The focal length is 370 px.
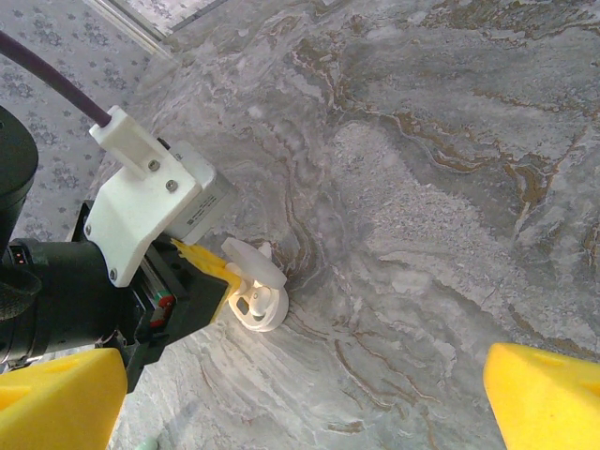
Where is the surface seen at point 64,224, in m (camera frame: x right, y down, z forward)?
(-0.450, -0.002, 0.690)

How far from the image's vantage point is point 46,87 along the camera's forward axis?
0.671 m

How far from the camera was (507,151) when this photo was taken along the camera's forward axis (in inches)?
8.39

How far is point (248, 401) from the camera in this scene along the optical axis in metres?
0.262

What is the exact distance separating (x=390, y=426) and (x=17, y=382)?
180 mm

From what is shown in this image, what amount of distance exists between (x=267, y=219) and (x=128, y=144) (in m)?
0.160

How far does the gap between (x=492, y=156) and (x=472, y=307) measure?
0.301 feet

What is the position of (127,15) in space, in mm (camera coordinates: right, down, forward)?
(-359, -432, 746)

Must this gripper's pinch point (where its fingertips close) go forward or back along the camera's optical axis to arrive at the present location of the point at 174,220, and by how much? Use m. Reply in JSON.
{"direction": "forward", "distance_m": 0.093}

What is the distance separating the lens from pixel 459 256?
0.682 ft

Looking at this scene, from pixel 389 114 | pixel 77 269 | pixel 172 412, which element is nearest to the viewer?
pixel 77 269

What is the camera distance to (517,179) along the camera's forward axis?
0.204m

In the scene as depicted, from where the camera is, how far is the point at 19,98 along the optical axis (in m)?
0.641

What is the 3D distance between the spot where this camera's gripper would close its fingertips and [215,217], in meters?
0.127

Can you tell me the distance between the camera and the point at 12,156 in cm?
11.4

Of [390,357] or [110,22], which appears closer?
[390,357]

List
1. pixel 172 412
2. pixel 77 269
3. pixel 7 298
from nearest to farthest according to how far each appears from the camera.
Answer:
pixel 7 298
pixel 77 269
pixel 172 412

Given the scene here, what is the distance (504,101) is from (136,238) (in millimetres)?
227

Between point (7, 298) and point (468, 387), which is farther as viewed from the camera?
point (468, 387)

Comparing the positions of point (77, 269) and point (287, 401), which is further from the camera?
point (287, 401)

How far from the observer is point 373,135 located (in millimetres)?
284

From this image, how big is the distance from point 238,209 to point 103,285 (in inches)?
7.27

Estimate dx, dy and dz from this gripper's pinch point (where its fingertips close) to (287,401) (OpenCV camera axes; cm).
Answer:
(-1.0, 8.2, 14.9)

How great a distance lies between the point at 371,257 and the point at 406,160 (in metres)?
0.073

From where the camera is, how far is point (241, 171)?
0.382 m

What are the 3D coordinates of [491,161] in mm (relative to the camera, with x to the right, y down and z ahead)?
(114, -38, 217)

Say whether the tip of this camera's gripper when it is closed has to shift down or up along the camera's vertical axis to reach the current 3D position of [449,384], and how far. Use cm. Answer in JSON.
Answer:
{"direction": "down", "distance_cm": 4.6}
